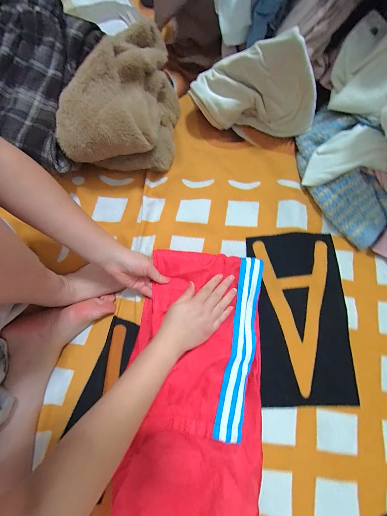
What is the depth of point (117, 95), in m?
0.345
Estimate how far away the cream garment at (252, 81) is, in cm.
40.3
